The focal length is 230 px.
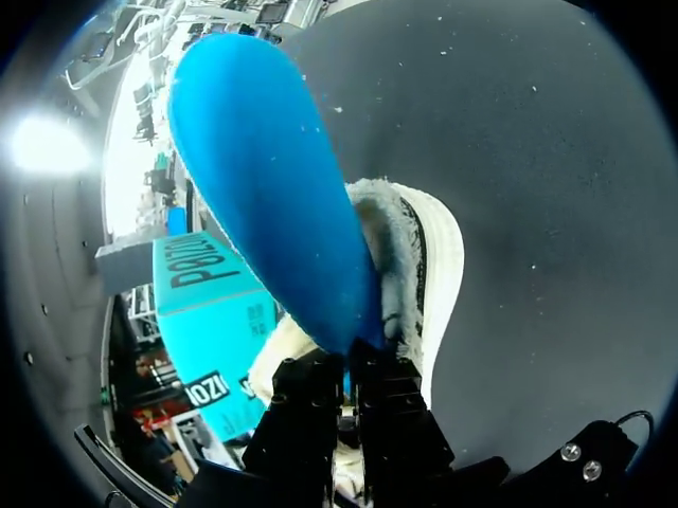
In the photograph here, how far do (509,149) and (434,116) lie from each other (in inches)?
2.01

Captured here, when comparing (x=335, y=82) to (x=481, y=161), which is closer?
(x=481, y=161)

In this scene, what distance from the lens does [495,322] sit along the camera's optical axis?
0.360ft

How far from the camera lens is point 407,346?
0.098 m

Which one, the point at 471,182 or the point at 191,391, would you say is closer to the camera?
the point at 471,182

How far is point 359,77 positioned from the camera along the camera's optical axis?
139 mm

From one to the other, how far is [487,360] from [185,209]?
1.331 m

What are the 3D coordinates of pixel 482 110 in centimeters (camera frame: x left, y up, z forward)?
(-8.0, 8.8, 9.0)

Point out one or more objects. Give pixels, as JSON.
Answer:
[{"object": "blue insole", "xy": [270, 180]}, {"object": "cream shoe", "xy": [429, 270]}]

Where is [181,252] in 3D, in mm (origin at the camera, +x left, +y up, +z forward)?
(308, 15, 336)

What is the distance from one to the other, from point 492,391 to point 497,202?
0.125 meters

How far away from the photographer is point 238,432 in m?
0.274

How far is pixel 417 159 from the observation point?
5.01 inches

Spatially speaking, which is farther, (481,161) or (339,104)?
(339,104)

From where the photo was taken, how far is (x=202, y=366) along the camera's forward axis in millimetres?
212

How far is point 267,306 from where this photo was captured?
0.900ft

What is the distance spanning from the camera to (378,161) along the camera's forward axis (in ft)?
0.483

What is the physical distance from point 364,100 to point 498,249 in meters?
0.144
